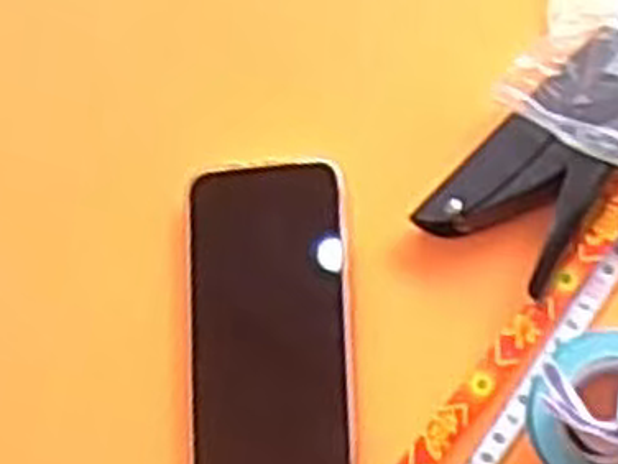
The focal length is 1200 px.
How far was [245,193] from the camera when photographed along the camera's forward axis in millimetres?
563

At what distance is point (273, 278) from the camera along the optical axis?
553mm

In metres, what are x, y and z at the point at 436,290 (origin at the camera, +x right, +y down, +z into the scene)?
(0.057, 0.026, 0.543)

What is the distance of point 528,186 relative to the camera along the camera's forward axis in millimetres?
521

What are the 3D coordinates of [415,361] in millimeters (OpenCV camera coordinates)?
(47, 57, 536)

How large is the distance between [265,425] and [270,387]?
0.017 metres

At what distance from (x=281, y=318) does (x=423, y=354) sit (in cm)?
6.5

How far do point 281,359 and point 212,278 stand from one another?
0.050m

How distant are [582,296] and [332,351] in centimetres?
11.4

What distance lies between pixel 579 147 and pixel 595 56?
0.042m

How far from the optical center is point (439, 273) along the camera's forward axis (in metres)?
0.543

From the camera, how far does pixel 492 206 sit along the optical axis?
52.9 cm

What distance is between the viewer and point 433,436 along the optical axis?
0.525m

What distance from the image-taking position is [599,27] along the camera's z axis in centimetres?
52.2

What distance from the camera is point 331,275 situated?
1.792 ft

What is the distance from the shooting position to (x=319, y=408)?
21.13 inches

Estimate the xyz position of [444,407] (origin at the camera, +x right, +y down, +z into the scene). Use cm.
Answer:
(5.9, 7.7, 52.5)

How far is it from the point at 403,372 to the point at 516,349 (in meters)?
0.052
